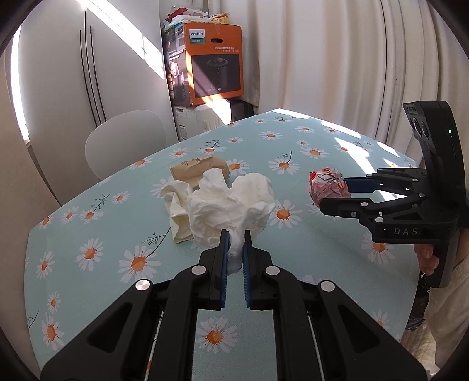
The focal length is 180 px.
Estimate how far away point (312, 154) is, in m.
0.38
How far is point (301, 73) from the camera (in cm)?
79.9
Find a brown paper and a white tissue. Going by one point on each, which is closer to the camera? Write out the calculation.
Brown paper: pixel (189, 171), depth ≈ 27.6 cm
White tissue: pixel (175, 193), depth ≈ 23.5 cm
Comparison: 23.5 < 27.6
Closer: white tissue
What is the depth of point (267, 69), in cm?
95.0
